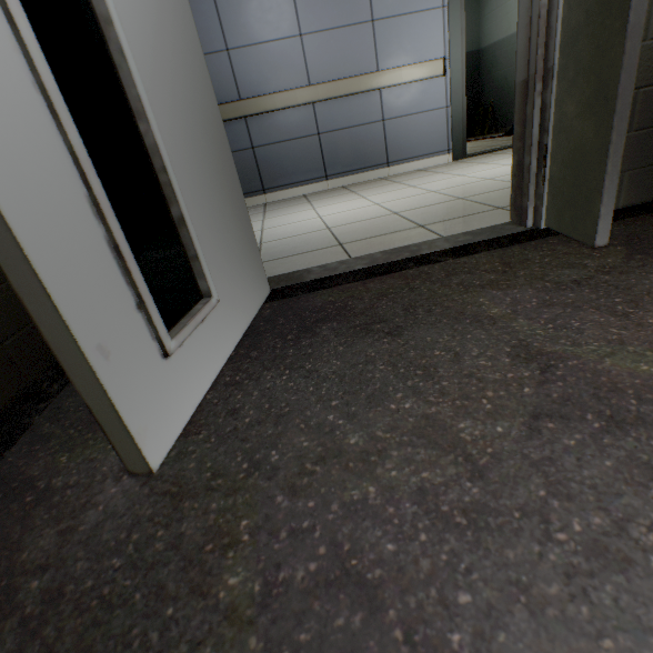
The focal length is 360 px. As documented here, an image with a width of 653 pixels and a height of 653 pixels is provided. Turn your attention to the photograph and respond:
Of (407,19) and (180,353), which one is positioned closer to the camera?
(180,353)

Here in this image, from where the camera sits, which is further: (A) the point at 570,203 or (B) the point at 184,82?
(A) the point at 570,203

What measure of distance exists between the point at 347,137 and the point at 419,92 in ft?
3.28

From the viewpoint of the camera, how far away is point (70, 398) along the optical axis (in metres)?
1.13

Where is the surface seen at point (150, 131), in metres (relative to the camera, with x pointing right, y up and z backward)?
(-0.43, 0.48, -0.86)

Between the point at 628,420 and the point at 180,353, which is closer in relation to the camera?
the point at 628,420

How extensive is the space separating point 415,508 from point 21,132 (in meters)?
0.87

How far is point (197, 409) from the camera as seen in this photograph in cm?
95

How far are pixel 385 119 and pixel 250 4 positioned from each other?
1.86 m

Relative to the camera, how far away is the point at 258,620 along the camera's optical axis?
1.65 feet

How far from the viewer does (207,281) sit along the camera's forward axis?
1.04m

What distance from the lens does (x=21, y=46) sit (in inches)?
22.0

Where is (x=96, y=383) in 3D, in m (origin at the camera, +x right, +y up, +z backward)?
(-0.42, -0.10, -0.66)

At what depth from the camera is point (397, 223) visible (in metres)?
2.30

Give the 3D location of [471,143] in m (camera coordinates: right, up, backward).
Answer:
(2.64, 3.34, -6.41)

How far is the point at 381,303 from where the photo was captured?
4.27 feet

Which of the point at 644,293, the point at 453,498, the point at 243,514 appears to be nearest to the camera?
the point at 453,498

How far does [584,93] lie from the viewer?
4.15ft

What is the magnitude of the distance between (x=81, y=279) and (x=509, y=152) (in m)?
5.02

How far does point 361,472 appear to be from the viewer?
0.68 m

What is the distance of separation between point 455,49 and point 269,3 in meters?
2.15

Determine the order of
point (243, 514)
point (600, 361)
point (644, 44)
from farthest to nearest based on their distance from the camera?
1. point (644, 44)
2. point (600, 361)
3. point (243, 514)

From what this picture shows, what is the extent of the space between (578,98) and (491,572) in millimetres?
1600
